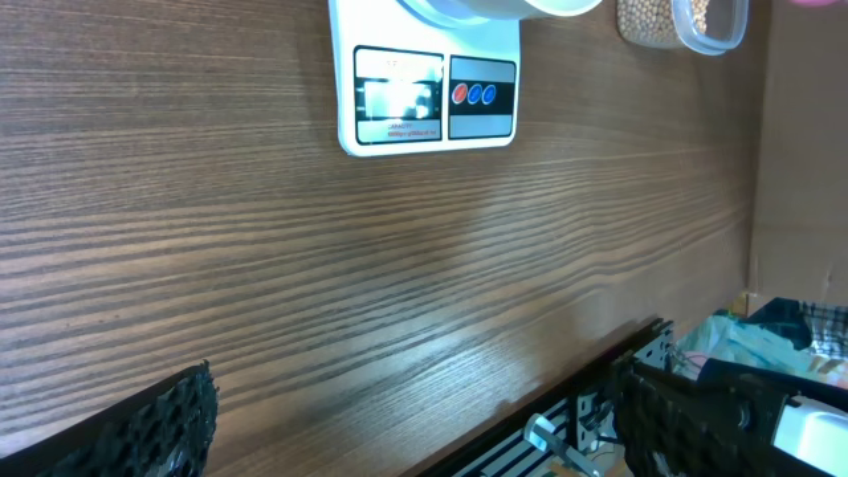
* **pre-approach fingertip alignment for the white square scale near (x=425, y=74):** right 0.001 m, then up 0.046 m
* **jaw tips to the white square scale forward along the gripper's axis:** 0.220 m
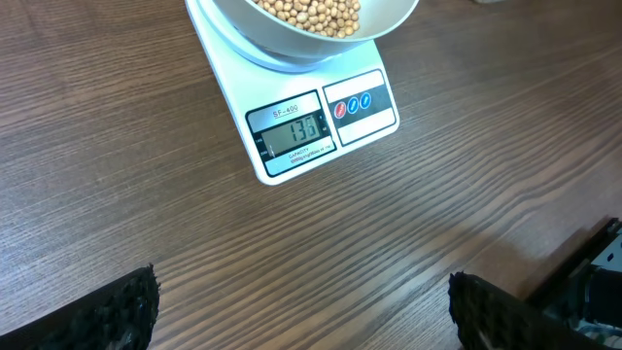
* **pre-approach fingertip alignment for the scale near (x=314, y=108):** right 0.003 m, then up 0.006 m
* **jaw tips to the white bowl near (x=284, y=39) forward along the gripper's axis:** 0.140 m
